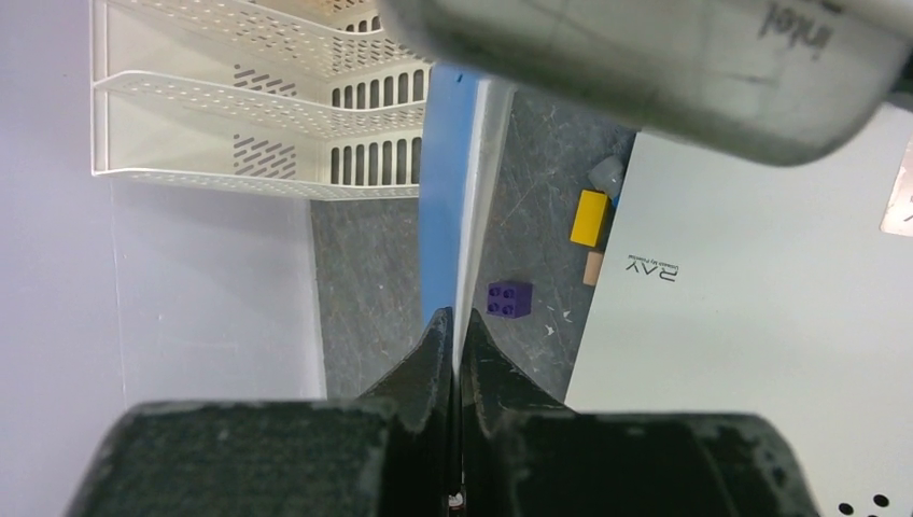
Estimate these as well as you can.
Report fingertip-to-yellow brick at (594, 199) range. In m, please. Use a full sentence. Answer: The yellow brick at (594, 199) lies roughly 0.320 metres from the fingertips.
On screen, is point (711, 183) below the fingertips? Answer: No.
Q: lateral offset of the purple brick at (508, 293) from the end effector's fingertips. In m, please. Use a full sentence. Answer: For the fingers to line up with the purple brick at (508, 293), the hand should shift 0.047 metres to the right.
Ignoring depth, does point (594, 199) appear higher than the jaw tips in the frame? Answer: Yes.
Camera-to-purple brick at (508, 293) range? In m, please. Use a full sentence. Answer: The distance between the lens and the purple brick at (508, 293) is 0.460 metres.
